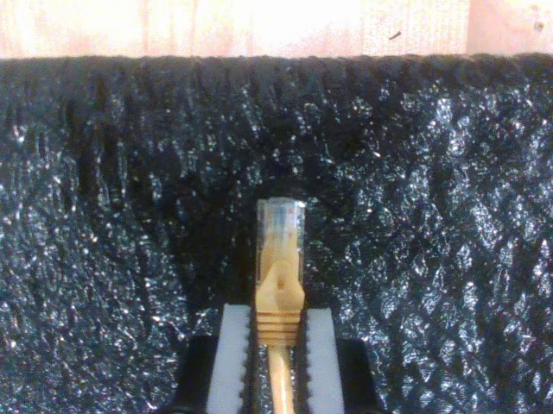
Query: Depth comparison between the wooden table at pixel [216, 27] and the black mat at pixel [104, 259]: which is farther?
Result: wooden table
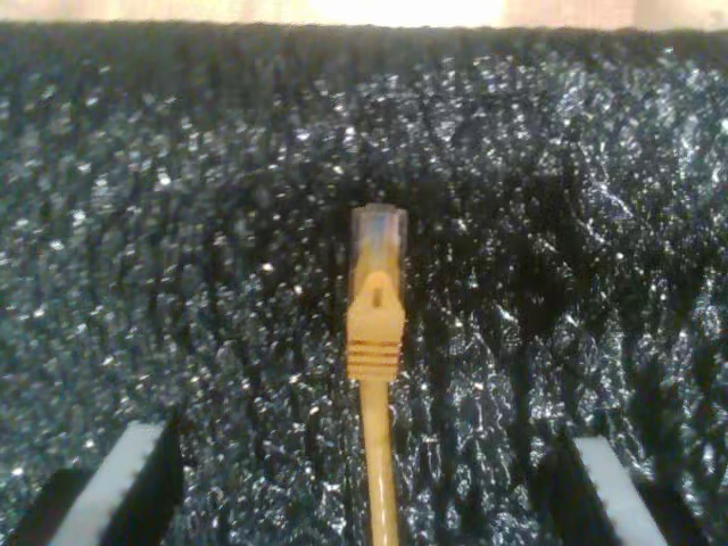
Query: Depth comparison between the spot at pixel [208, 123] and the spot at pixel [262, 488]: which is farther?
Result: spot at pixel [262, 488]
